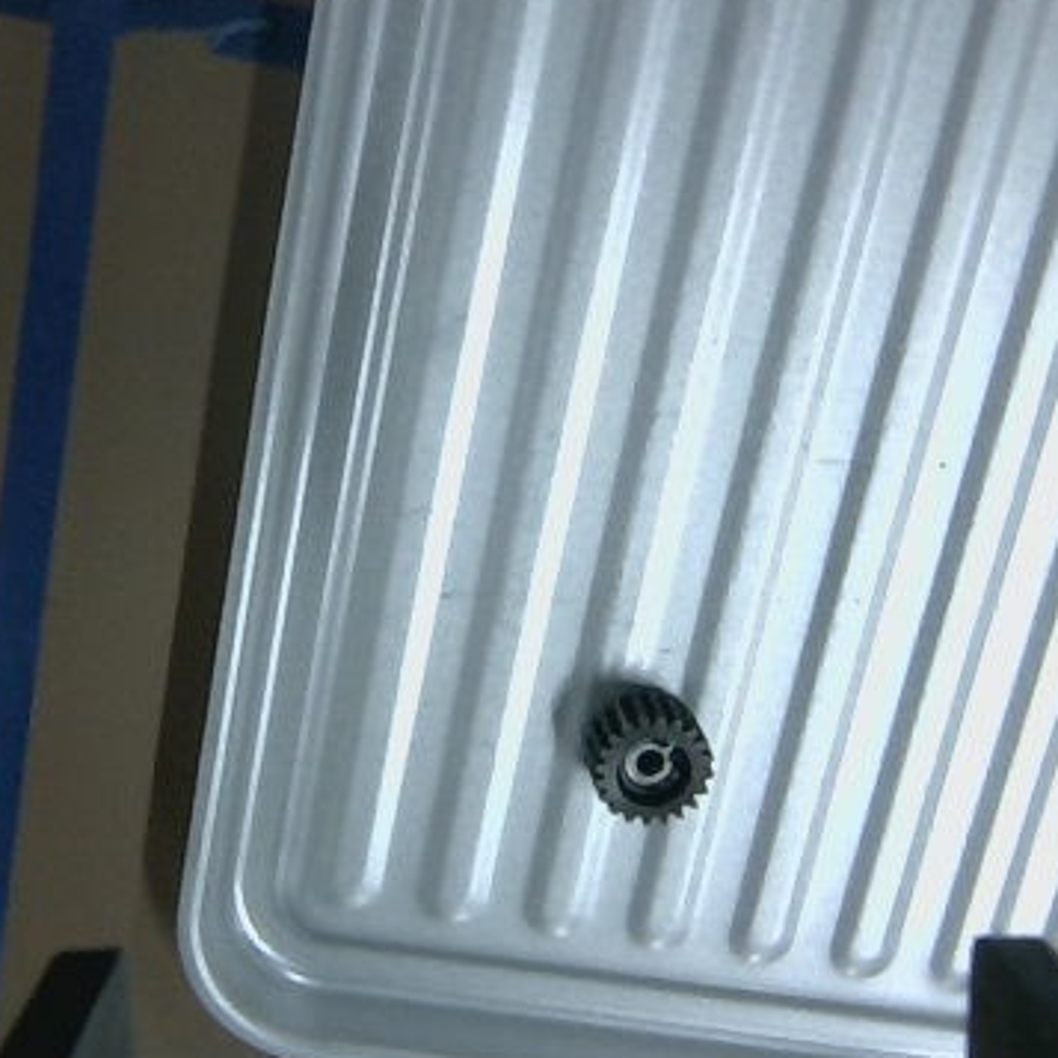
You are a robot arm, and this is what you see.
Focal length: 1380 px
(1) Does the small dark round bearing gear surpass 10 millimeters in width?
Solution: Yes.
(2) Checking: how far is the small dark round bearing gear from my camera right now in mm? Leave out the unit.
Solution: 247
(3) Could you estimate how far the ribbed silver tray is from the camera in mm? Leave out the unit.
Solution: 233
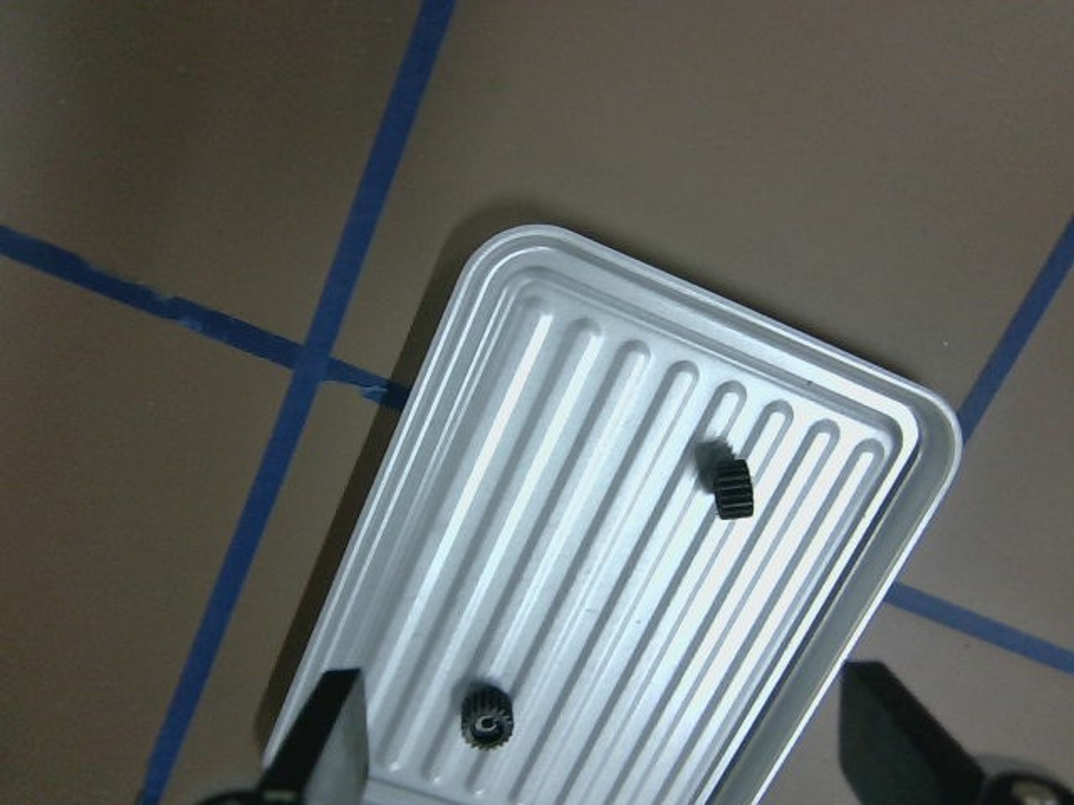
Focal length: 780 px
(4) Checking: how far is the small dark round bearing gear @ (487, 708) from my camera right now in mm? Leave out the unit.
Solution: 312
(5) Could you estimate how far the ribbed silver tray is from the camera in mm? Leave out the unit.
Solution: 307
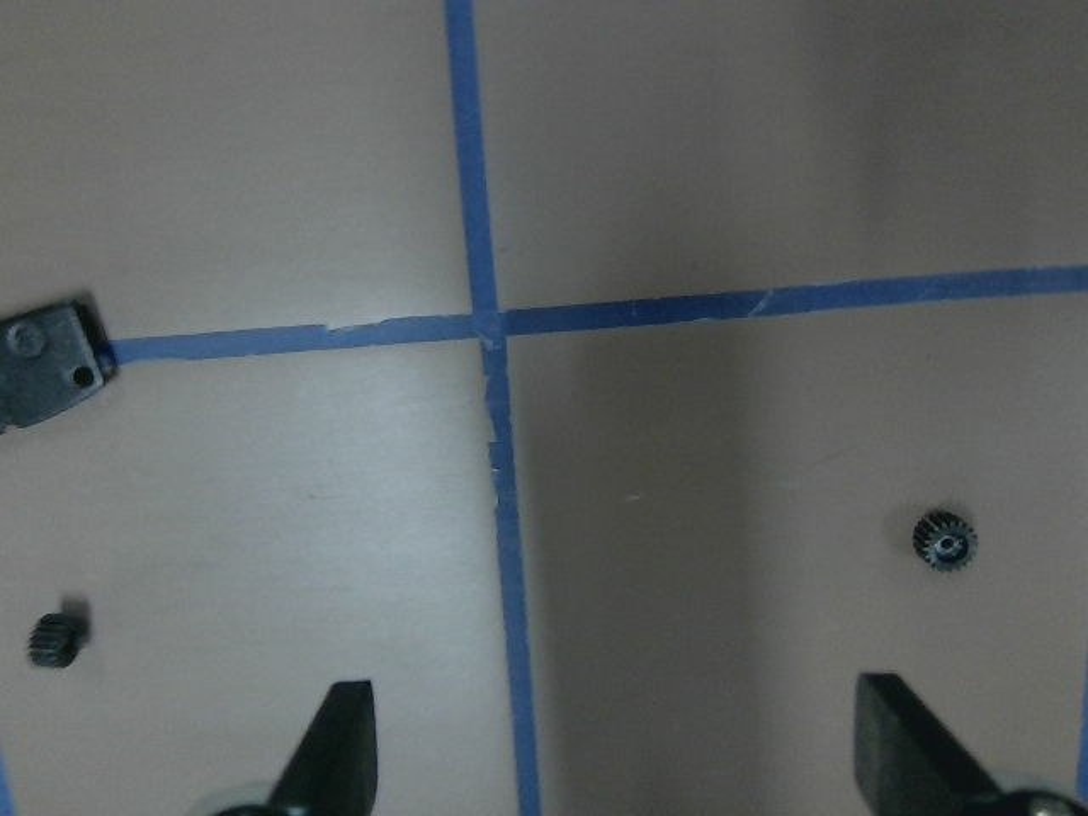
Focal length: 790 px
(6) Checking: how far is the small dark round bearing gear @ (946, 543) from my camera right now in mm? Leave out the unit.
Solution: 314
